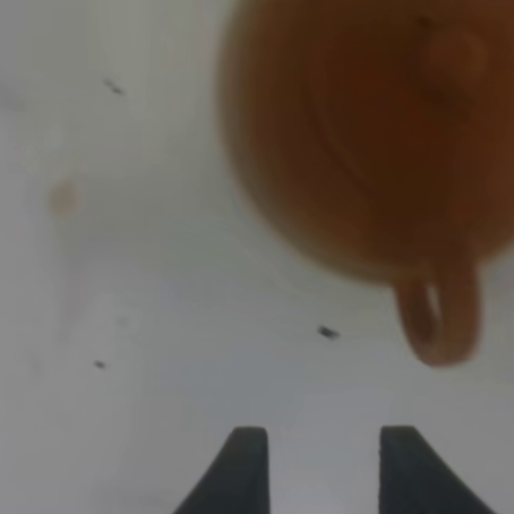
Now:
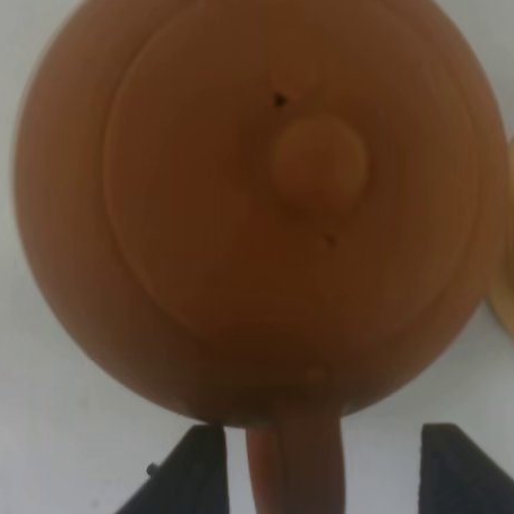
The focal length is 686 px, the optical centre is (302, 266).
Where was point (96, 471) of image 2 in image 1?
[273, 332]
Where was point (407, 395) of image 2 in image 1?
[512, 269]
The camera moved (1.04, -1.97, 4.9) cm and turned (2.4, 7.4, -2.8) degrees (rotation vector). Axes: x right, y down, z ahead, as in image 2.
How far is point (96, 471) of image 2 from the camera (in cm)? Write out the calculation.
In image 1: (273, 332)
Lens distortion: small
With the camera's turn undone = (273, 332) rotated by (-2.4, -7.4, 2.8) degrees = (179, 359)
Shift in y = 359 − 471 = -112 px
Pixels from centre = 359 − 266 = 93 px
Depth = (focal length × move down − pixels from centre × move ahead) / shift = (686 × (-1.97) − 93 × 4.9) / (-112) = (-1351.42 − 455.7) / (-112) = -1807.12 / (-112) = 16.1 cm
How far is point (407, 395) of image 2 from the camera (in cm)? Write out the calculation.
In image 1: (512, 269)
Lens distortion: small
With the camera's turn undone = (512, 269) rotated by (-2.4, -7.4, 2.8) degrees = (417, 305)
Shift in y = 305 − 395 = -90 px
Pixels from centre = 305 − 266 = 39 px
Depth = (focal length × move down − pixels from centre × move ahead) / shift = (686 × (-1.97) − 39 × 4.9) / (-90) = (-1351.42 − 191.1) / (-90) = -1542.52 / (-90) = 17.1 cm
